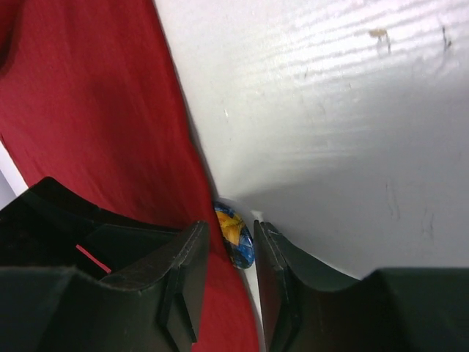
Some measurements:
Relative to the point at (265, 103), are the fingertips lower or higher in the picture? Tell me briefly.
In the picture, the fingertips appear lower than the point at (265, 103).

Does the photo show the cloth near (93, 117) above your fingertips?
yes

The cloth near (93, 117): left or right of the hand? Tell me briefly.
left

